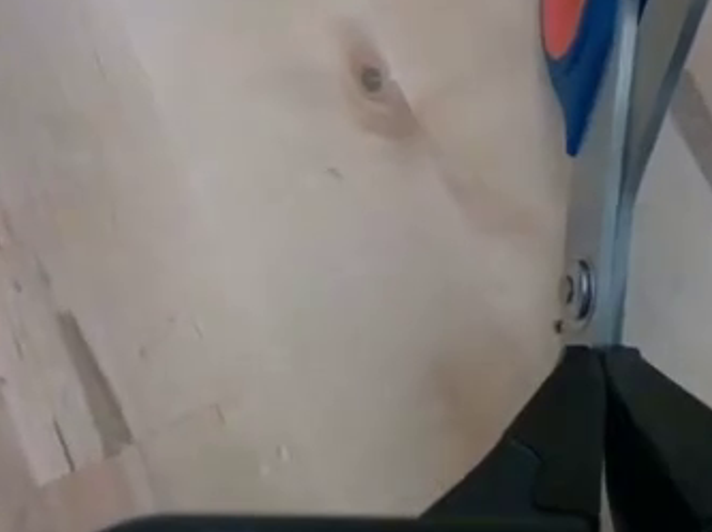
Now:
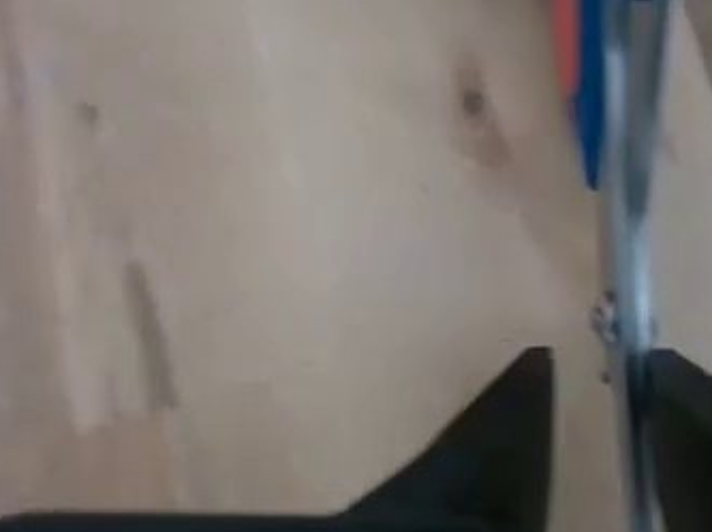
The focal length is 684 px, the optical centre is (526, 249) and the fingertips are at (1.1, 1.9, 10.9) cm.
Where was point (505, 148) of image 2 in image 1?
[413, 117]
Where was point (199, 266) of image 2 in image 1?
[127, 299]
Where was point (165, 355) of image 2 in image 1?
[111, 394]
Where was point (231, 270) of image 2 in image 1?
[160, 296]
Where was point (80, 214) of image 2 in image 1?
out of view
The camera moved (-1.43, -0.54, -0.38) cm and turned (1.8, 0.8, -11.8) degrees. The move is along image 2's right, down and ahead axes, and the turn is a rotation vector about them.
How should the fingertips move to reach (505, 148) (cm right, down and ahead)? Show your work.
Same point in image 1: (413, 117)
Lens distortion: small
With the camera's turn undone = (413, 117) rotated by (-1.8, -0.8, 11.8) degrees = (431, 118)
Shift in x = 431 − 505 = -74 px
Pixels from centre = 431 − 526 = -95 px
Depth = (focal length × move right − pixels from centre × move ahead) ÷ shift = (684 × (-1.43) − (-95) × (-0.38)) ÷ (-74) = (-978.12 − 36.1) ÷ (-74) = -1014.22 ÷ (-74) = 13.7 cm
Right of the camera = (x − centre x) × depth ÷ focal length = (505 − 526) × 13.7 ÷ 684 = -0.4 cm
Down from the camera = (y − centre y) × depth ÷ focal length = (148 − 249) × 13.7 ÷ 684 = -2.0 cm
Offset = (right, down, depth) − fingertips = (-0.4, -2.0, 13.7) − (1.1, 1.9, 10.9) = (-1.5, -3.9, 2.8) cm
Would the fingertips close on that exact spot? no
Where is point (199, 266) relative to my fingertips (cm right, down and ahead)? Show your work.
Same point in image 1: (127, 299)
Lens distortion: small
With the camera's turn undone = (127, 299) rotated by (-1.8, -0.8, 11.8) degrees = (110, 236)
Shift in x = 110 − 199 = -89 px
Pixels from centre = 110 − 526 = -416 px
Depth = (focal length × move right − pixels from centre × move ahead) ÷ shift = (684 × (-1.43) − (-416) × (-0.38)) ÷ (-89) = (-978.12 − 158.08) ÷ (-89) = -1136.2 ÷ (-89) = 12.8 cm
Right of the camera = (x − centre x) × depth ÷ focal length = (199 − 526) × 12.8 ÷ 684 = -6.1 cm
Down from the camera = (y − centre y) × depth ÷ focal length = (266 − 249) × 12.8 ÷ 684 = 0.3 cm
Offset = (right, down, depth) − fingertips = (-6.1, 0.3, 12.8) − (1.1, 1.9, 10.9) = (-7.2, -1.6, 1.9) cm
Would the fingertips close on that exact spot? no
